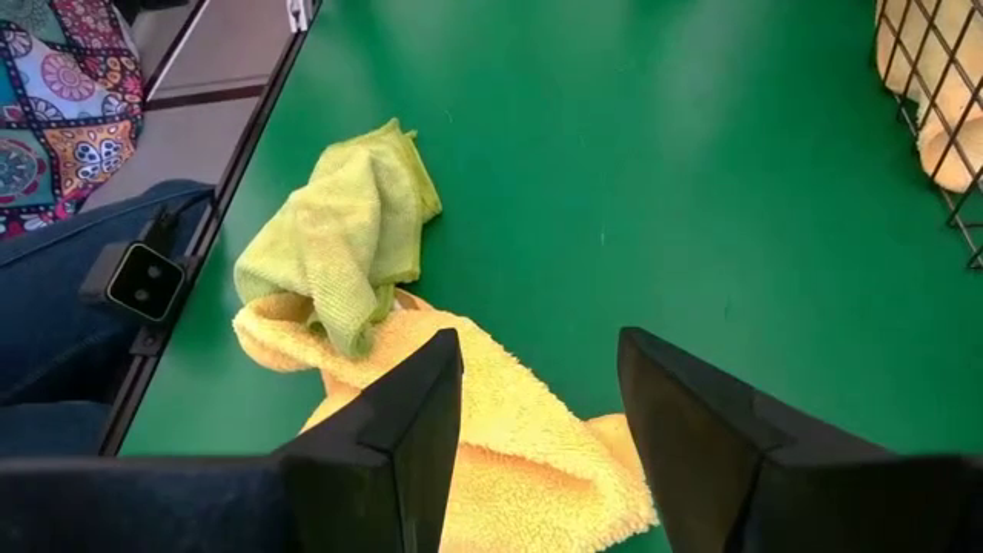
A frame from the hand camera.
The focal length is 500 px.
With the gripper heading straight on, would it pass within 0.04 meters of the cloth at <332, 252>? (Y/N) N
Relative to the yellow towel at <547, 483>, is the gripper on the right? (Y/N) N
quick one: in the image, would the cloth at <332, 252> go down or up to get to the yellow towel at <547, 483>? down
